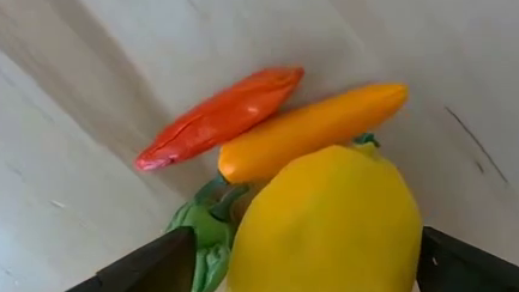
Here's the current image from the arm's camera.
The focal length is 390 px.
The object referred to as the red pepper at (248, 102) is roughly 0.06 m long.
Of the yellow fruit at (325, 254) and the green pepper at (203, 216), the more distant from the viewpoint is the green pepper.
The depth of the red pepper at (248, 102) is 0.11 m.
